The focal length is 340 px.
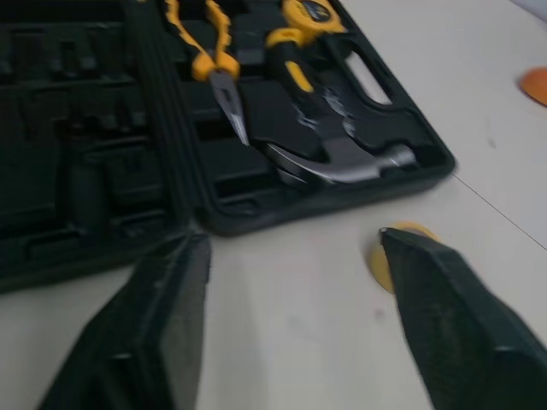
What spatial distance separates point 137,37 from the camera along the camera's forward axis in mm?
248

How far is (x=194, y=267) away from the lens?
7.9cm

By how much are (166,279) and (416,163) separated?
22.6cm

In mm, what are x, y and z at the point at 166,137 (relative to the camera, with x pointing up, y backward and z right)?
(41, -209, -66)

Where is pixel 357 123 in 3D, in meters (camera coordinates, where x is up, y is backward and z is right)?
(0.060, -0.250, 0.064)

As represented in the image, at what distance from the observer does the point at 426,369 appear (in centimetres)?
7.4

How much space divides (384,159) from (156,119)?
158mm

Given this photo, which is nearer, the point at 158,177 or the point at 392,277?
the point at 392,277

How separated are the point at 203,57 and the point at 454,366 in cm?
24.9

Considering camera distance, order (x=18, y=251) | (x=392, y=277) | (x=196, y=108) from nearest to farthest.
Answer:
1. (x=392, y=277)
2. (x=18, y=251)
3. (x=196, y=108)

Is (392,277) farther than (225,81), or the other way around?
(225,81)

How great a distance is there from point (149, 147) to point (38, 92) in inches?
3.34

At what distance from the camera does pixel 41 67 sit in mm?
232

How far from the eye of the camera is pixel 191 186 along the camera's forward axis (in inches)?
7.80

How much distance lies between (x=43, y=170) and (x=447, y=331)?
210 millimetres

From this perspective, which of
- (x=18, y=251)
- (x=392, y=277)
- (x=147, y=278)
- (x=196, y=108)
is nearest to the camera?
(x=147, y=278)

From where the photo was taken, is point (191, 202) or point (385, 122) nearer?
point (191, 202)

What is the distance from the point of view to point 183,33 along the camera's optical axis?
0.261 metres

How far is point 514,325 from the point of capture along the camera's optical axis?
5.8 cm

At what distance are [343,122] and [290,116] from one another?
40 mm

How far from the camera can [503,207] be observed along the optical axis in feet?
0.856

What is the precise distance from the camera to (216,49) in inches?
10.44

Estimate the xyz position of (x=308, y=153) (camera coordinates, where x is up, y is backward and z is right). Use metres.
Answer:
(0.034, -0.231, 0.025)
